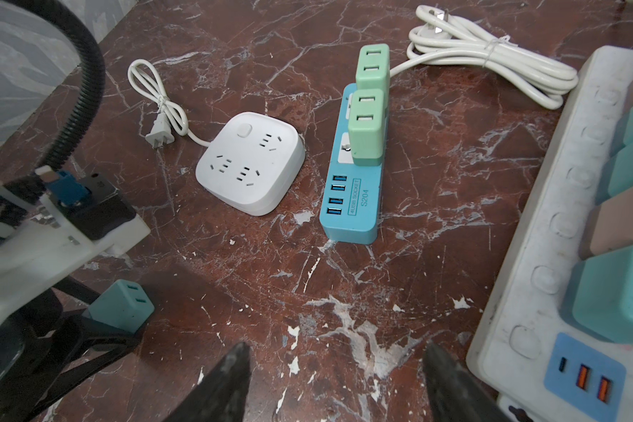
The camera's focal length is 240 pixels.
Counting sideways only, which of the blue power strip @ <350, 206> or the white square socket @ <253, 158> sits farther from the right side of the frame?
The white square socket.
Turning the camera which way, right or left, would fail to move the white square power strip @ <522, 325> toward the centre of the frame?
Left.
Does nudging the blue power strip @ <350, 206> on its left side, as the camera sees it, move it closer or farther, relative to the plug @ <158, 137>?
Farther.
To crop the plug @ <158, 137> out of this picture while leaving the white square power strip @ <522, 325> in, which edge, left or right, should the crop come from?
Left.
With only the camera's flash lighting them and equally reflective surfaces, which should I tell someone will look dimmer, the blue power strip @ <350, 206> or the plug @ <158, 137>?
The plug.
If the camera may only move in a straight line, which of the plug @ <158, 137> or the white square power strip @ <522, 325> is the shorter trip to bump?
The white square power strip.
